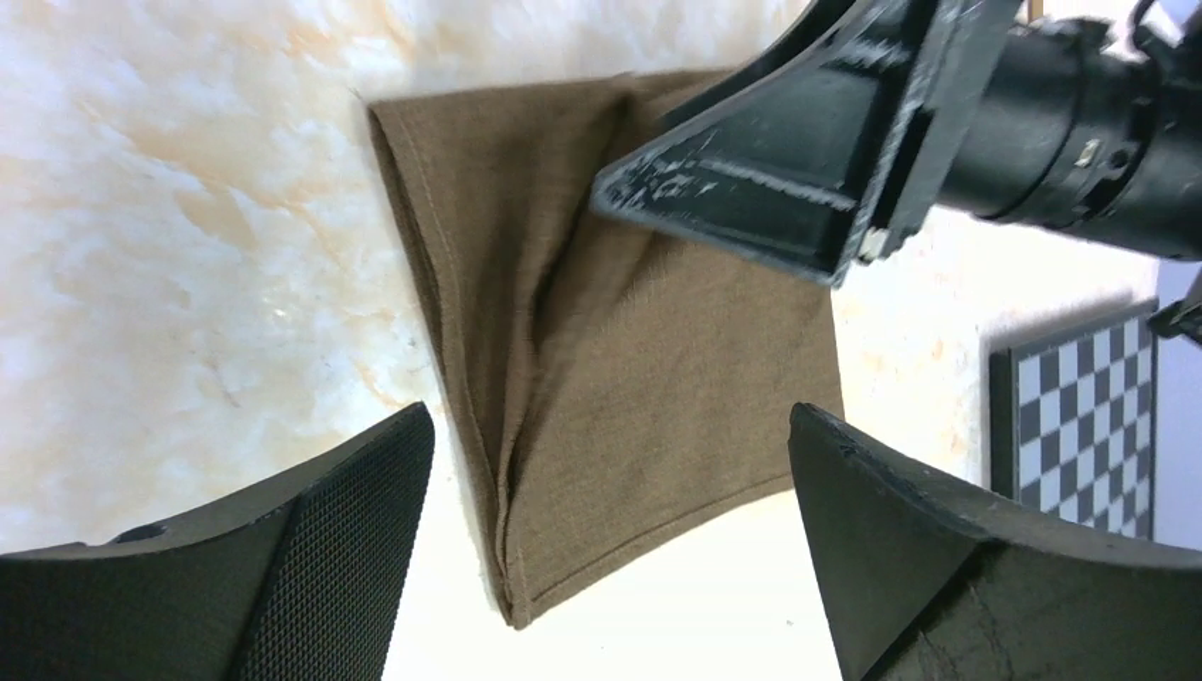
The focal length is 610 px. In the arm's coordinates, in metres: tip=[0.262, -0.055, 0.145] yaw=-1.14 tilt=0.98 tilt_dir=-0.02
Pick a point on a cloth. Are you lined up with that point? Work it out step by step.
Cloth: at (632, 348)
Going straight down, the gripper lands at: (445, 379)
Error right in the image ~ 0.095 m
Error up in the image ~ 0.011 m
Image right, in the arm's axes = (cos(yaw), sin(yaw)) = (cos(-1.14), sin(-1.14)) = (0.418, -0.909)
Image up, in the arm's axes = (-sin(yaw), cos(yaw)) = (0.909, 0.418)
Move = error right * image right + error up * image up = 0.095 * (0.418, -0.909) + 0.011 * (0.909, 0.418) = (0.050, -0.082) m
Goal = tip + move = (0.262, -0.055) + (0.050, -0.082) = (0.312, -0.137) m
Length of the move = sqrt(0.050**2 + (-0.082)**2) = 0.096 m
Lined up (within 0.02 m)? 0.096 >= 0.02, so no
